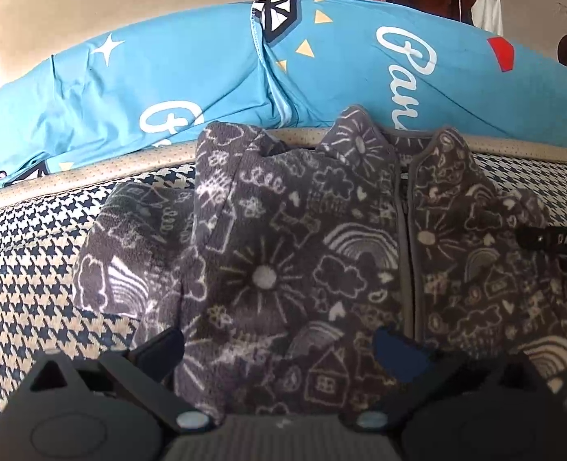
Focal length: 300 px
[request] what depth is the spot at pixel x=260, y=233 at
[reply] about 189 millimeters
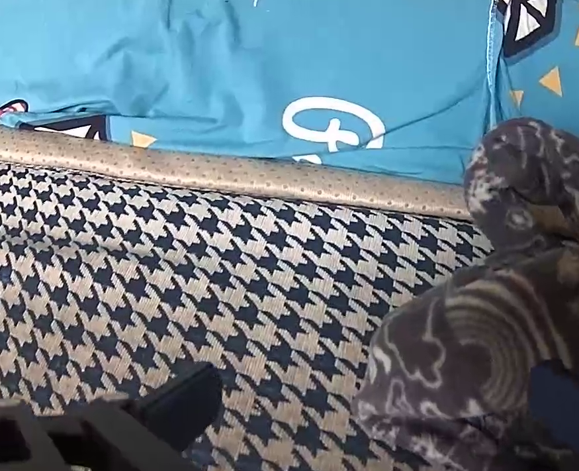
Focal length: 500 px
[request] what depth is the spot at pixel x=339, y=48 at
[reply] about 343 millimeters
